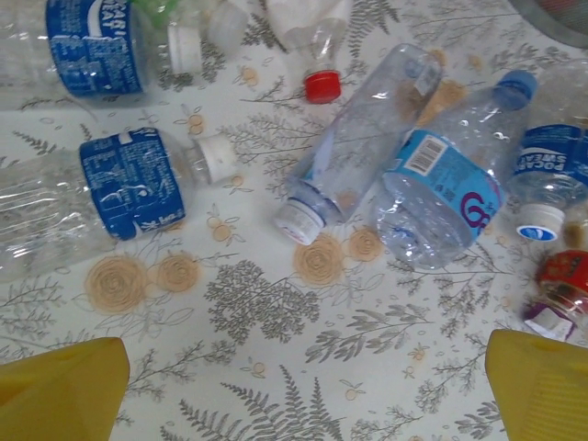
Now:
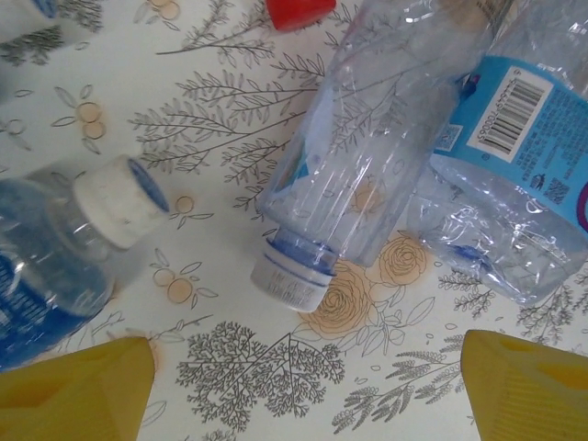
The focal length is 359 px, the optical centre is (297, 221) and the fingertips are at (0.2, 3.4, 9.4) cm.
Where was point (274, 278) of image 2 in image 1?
[291, 213]
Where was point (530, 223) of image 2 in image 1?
[436, 211]
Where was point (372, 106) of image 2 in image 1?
[353, 150]
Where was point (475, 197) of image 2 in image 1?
[407, 198]
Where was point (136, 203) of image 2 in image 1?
[227, 153]
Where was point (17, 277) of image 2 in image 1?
[169, 165]
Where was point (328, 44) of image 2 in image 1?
[333, 114]
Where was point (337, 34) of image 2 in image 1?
[339, 110]
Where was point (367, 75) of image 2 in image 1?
[352, 134]
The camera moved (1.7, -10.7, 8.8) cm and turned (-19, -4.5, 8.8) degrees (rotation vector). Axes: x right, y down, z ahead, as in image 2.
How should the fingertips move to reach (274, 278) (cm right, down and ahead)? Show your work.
In image 1: (291, 213)
Lens distortion: small
Corrected for the turn = (291, 213) rotated by (19, 4.5, -8.8) degrees = (309, 88)
Shift in y = 88 − 278 = -190 px
Pixels from centre = 88 − 221 = -133 px
Depth = (focal length × move down − pixels from centre × move ahead) / shift = (359 × (-10.7) − (-133) × 8.8) / (-190) = (-3841.3 − (-1170.4)) / (-190) = -2670.9 / (-190) = 14.1 cm
Right of the camera = (x − centre x) × depth / focal length = (274 − 297) × 14.1 / 359 = -0.9 cm
Down from the camera = (y − centre y) × depth / focal length = (278 − 221) × 14.1 / 359 = 2.2 cm
Offset = (right, down, depth) − fingertips = (-0.9, 2.2, 14.1) − (0.2, 3.4, 9.4) = (-1.1, -1.2, 4.7) cm
Between the fingers? no
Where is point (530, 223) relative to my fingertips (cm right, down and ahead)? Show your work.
In image 1: (436, 211)
Lens distortion: small
Corrected for the turn = (436, 211) rotated by (19, 4.5, -8.8) degrees = (469, 57)
Shift in y = 57 − 223 = -166 px
Pixels from centre = 57 − 221 = -164 px
Depth = (focal length × move down − pixels from centre × move ahead) / shift = (359 × (-10.7) − (-164) × 8.8) / (-166) = (-3841.3 − (-1443.2)) / (-166) = -2398.1 / (-166) = 14.4 cm
Right of the camera = (x − centre x) × depth / focal length = (530 − 297) × 14.4 / 359 = 9.3 cm
Down from the camera = (y − centre y) × depth / focal length = (223 − 221) × 14.4 / 359 = 0.1 cm
Offset = (right, down, depth) − fingertips = (9.3, 0.1, 14.4) − (0.2, 3.4, 9.4) = (9.1, -3.3, 5.0) cm
Between the fingers? no
